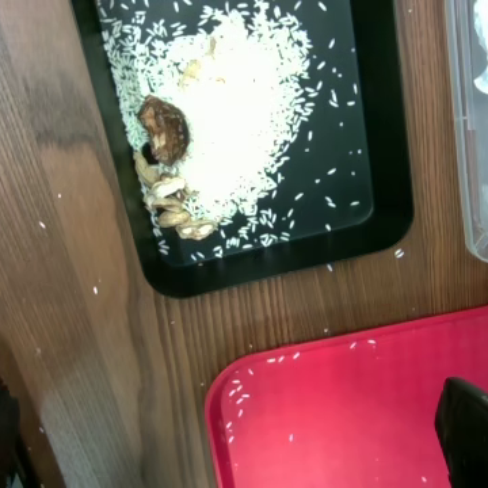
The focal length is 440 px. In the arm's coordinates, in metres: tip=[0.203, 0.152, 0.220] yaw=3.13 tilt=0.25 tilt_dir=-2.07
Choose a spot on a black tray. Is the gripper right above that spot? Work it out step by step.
Black tray: pixel (369, 180)
Where the gripper would land: (188, 217)
Error right in the image ≈ 0.138 m
Error up in the image ≈ 0.027 m
Image right, in the arm's axes = (cos(yaw), sin(yaw)) = (cos(3.13), sin(3.13)) = (-1.000, 0.012)
Image up, in the arm's axes = (-sin(yaw), cos(yaw)) = (-0.012, -1.000)
Move = error right × image right + error up × image up = 0.138 × (-1.000, 0.012) + 0.027 × (-0.012, -1.000) = (-0.138, -0.025) m
New position = tip + move = (0.203, 0.152) + (-0.138, -0.025) = (0.065, 0.127) m
Length of the move = √((-0.138)² + (-0.025)²) = 0.140 m
Lined up (within 0.02 m)? 0.140 ≥ 0.02, so no
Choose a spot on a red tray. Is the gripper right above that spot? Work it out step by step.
Red tray: pixel (321, 407)
Where the gripper would land: (188, 217)
Error right in the image ≈ 0.114 m
Error up in the image ≈ -0.168 m
Image right, in the arm's axes = (cos(yaw), sin(yaw)) = (cos(3.13), sin(3.13)) = (-1.000, 0.012)
Image up, in the arm's axes = (-sin(yaw), cos(yaw)) = (-0.012, -1.000)
Move = error right × image right + error up × image up = 0.114 × (-1.000, 0.012) + (-0.168) × (-0.012, -1.000) = (-0.112, 0.169) m
New position = tip + move = (0.203, 0.152) + (-0.112, 0.169) = (0.091, 0.321) m
Length of the move = √((-0.112)² + 0.169²) = 0.203 m
Lined up (within 0.02 m)? 0.203 ≥ 0.02, so no
